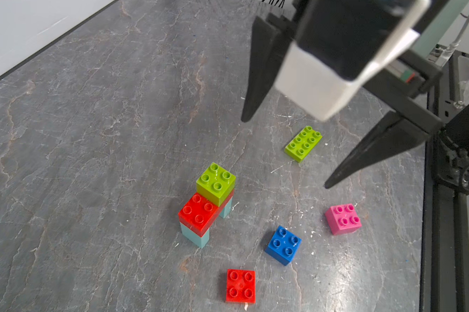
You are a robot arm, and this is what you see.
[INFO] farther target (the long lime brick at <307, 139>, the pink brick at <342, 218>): The long lime brick
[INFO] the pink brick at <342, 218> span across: 38 millimetres
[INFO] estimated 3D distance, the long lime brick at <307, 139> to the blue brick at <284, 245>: 180 millimetres
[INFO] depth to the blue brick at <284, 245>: 285 millimetres
